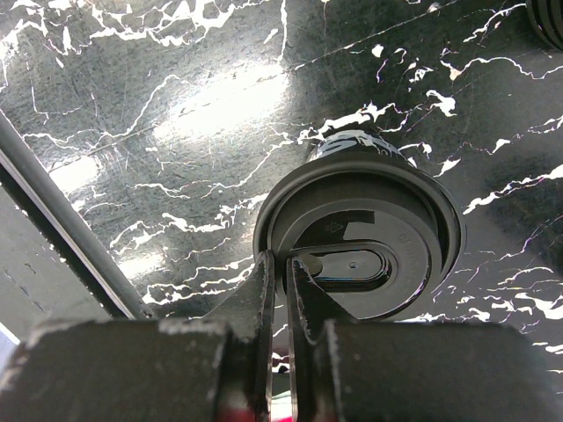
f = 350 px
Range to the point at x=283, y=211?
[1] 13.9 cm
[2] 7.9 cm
1
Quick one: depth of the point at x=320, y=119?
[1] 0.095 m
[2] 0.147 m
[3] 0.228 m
3
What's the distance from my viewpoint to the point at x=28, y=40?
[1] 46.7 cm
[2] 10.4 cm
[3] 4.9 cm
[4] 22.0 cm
4
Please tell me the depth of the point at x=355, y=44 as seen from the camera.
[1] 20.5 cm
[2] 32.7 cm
1
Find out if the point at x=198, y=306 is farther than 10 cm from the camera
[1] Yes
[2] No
1
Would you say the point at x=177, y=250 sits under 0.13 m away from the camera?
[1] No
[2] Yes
1
